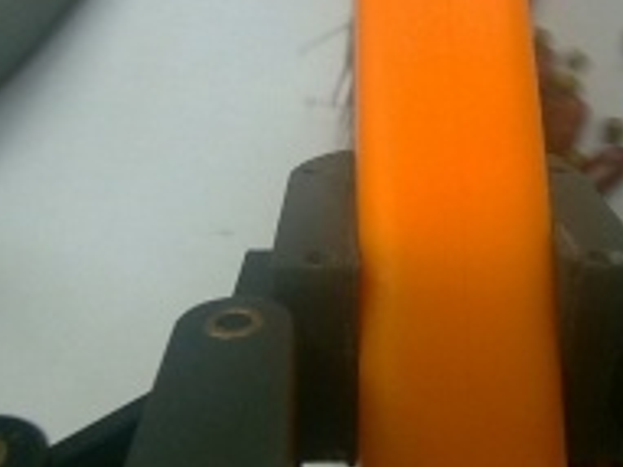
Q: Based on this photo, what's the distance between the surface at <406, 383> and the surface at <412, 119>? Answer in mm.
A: 27
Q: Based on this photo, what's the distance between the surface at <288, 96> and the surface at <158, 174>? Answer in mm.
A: 45
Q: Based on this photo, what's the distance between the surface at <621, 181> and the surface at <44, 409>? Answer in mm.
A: 156
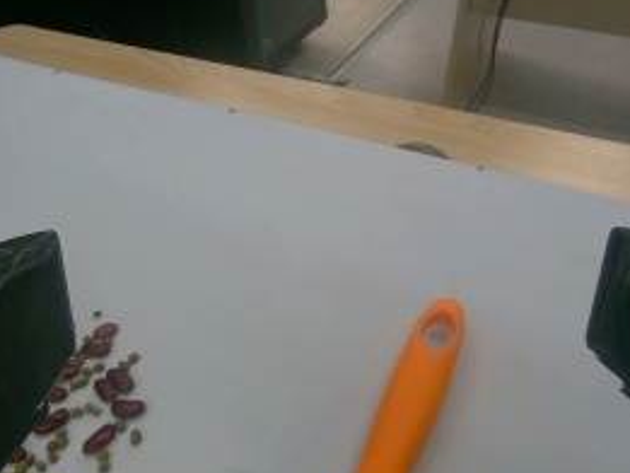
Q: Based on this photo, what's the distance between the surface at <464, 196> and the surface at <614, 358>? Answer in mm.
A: 281
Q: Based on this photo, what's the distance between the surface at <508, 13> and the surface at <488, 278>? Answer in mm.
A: 1293
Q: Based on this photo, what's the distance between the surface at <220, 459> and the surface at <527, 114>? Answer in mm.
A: 1490
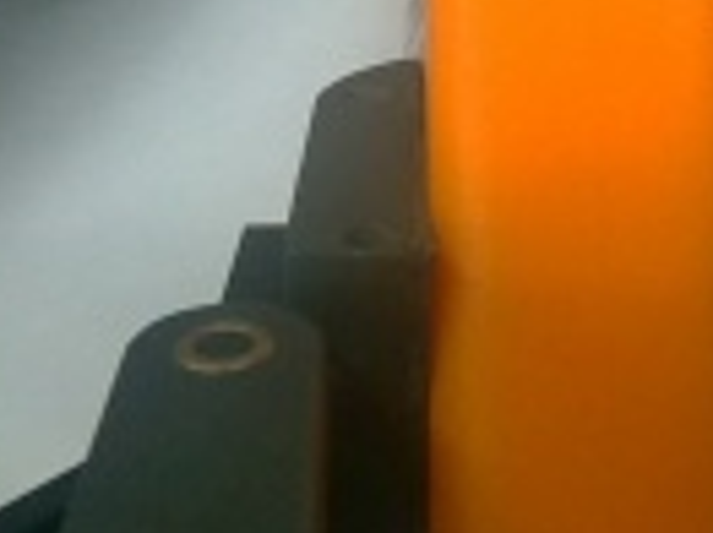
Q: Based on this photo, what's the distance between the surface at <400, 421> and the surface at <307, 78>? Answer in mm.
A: 101
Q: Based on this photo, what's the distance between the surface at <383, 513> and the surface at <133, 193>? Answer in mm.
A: 113
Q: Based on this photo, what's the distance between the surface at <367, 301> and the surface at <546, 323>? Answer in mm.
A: 11
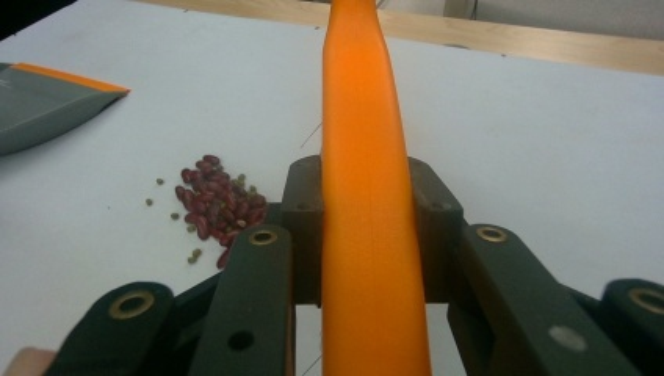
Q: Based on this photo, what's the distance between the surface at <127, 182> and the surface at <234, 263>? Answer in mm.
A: 248
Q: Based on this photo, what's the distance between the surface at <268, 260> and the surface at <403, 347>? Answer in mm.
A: 31
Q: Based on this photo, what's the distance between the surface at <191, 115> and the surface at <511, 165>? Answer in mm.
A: 271
